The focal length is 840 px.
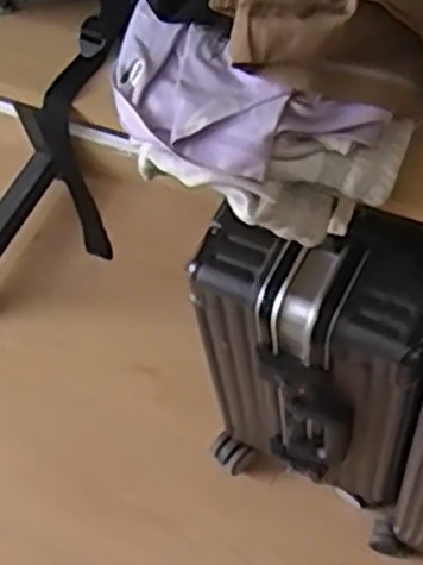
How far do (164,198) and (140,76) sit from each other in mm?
766

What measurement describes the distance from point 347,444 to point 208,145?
0.516m

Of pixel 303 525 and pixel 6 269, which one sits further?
pixel 6 269

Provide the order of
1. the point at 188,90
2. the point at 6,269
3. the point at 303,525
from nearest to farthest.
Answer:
1. the point at 188,90
2. the point at 303,525
3. the point at 6,269

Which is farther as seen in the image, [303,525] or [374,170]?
[303,525]

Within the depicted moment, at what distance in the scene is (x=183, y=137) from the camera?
0.587 m

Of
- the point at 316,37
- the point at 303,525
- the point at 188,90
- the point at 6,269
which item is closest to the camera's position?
the point at 316,37

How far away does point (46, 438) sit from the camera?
1296 millimetres

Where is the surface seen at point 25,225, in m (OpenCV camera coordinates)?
(-0.309, -0.098, 1.459)

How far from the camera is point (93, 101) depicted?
69.8 cm

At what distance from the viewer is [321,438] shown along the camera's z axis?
1001 mm

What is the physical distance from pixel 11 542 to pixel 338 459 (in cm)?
51.9

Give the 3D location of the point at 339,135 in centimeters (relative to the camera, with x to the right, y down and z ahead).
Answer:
(8.8, -10.2, 57.1)

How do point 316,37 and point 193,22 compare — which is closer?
point 316,37

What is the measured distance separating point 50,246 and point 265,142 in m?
0.934

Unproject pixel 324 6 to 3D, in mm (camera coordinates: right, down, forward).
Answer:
(75, -183, 545)

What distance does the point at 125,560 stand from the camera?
120.9 cm

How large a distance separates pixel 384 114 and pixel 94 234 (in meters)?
0.366

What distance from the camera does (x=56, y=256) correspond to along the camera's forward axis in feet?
4.735

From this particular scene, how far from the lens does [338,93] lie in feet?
1.883

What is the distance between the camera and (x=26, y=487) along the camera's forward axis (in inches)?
50.24

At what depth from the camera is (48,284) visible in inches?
56.01

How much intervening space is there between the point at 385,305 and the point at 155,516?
0.591m
